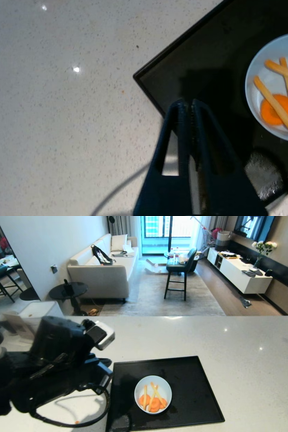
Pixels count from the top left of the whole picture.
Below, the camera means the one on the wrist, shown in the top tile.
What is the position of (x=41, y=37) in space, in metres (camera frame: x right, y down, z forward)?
(-0.176, -0.122, 0.422)

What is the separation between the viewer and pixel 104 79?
375mm

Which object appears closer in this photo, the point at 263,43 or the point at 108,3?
the point at 263,43

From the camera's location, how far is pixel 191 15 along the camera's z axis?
13.61 inches

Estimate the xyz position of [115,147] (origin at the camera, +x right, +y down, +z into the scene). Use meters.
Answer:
(-0.043, 0.061, 0.354)

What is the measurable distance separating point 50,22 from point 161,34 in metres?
0.204

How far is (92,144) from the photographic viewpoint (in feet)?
1.199

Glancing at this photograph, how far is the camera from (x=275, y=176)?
10.90 inches

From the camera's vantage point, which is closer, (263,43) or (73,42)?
(263,43)

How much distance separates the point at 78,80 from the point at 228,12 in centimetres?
25.6

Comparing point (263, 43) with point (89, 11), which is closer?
point (263, 43)

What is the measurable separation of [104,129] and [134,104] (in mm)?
62

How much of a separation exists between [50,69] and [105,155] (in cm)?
17.7

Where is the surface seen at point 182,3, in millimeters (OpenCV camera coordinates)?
(61, -161, 354)

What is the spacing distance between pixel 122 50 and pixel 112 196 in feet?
0.747

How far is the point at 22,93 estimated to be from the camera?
417mm

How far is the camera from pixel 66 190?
1.208 ft

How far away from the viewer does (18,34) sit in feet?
1.437

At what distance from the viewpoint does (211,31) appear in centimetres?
33.0

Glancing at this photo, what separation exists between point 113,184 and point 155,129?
0.348ft

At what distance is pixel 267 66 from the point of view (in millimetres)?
276
